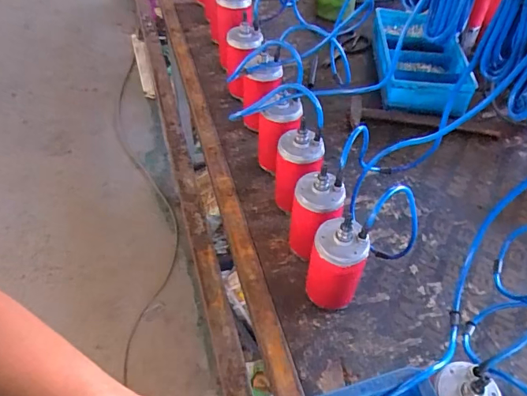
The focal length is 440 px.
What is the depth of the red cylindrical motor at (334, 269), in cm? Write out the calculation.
Edge pixels: (345, 218), (324, 309)
Actual span ≈ 13.5 cm
Apparent span = √((345 − 324)² + (309 − 218)²) = 93 px
Distance = focal length × actual span / apparent span = 440 × 13.5 / 93 = 63.9 cm
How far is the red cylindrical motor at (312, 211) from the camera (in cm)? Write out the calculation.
Edge pixels: (340, 179), (289, 247)
Actual span ≈ 13.2 cm
Apparent span = √((340 − 289)² + (247 − 179)²) = 85 px
Distance = focal length × actual span / apparent span = 440 × 13.2 / 85 = 68.3 cm
